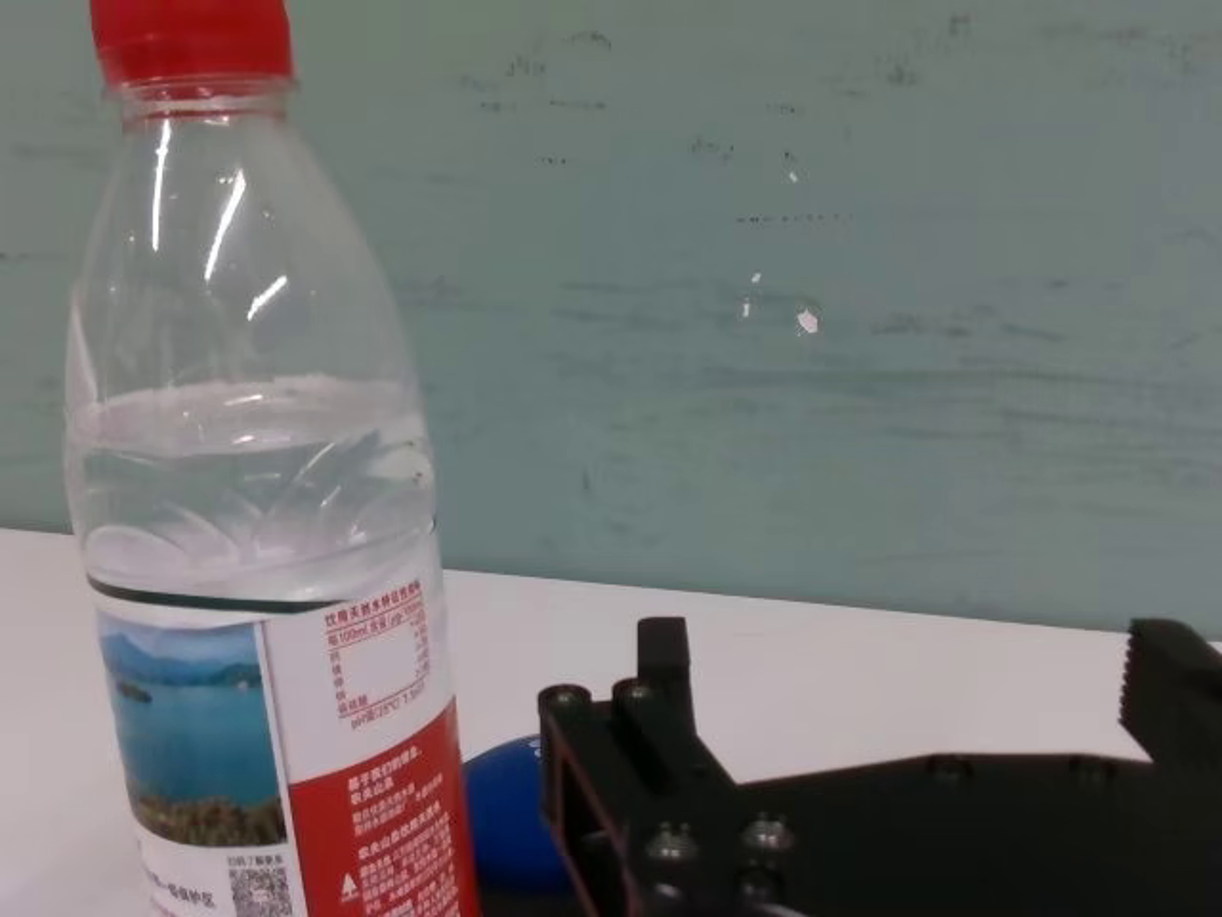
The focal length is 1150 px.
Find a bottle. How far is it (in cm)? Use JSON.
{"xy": [268, 572], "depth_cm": 19.2}
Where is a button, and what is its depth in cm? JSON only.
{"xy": [510, 812], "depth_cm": 28.6}
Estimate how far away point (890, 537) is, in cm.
48.8
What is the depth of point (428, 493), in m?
0.219
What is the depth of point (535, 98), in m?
0.493
